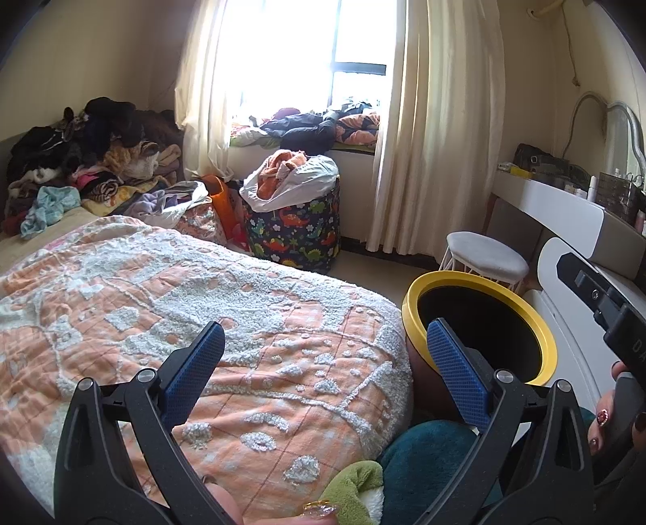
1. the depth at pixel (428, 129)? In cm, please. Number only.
107.4
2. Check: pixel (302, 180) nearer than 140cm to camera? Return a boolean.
true
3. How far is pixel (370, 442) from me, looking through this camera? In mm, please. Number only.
187
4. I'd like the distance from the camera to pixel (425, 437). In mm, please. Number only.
176
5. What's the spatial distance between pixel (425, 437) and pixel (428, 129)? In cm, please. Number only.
130.1
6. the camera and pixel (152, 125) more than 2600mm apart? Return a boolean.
false
